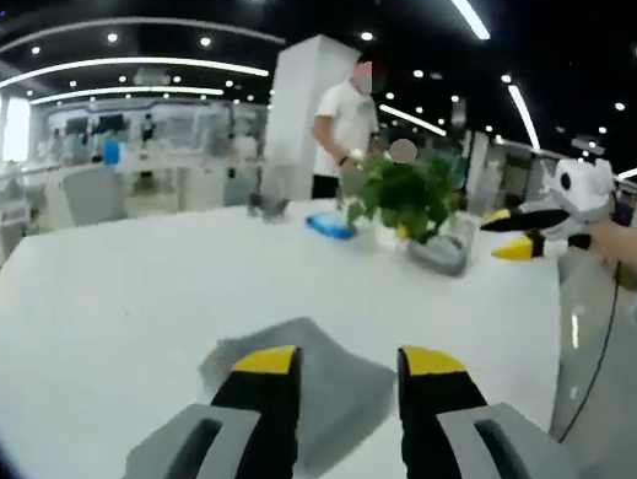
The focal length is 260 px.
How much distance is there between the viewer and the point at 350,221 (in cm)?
72.4

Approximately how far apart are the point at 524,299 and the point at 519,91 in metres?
4.387

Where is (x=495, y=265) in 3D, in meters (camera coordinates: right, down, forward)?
(0.600, 0.092, 0.741)

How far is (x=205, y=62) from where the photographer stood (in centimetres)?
355.6

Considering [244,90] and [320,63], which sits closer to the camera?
[320,63]

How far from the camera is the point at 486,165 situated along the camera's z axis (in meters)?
4.926

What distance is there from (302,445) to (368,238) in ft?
2.367

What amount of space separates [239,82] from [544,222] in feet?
17.723

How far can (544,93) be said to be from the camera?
2506 millimetres

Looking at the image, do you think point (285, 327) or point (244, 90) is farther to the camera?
point (244, 90)

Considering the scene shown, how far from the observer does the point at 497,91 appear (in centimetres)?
311.4

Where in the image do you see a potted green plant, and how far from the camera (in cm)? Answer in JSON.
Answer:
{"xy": [409, 192], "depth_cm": 65.1}

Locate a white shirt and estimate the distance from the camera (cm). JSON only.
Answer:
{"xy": [343, 124], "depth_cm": 145.6}

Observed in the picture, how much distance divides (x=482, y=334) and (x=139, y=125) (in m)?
5.715

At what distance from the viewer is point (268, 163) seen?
2.768 meters

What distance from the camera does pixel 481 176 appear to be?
16.255 ft

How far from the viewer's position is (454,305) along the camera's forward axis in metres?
0.512

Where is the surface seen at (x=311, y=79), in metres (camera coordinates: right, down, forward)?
(-0.117, -1.732, 2.455)

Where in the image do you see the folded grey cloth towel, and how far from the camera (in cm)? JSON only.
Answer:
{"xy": [309, 388], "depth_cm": 29.5}

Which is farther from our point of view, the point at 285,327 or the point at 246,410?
the point at 285,327
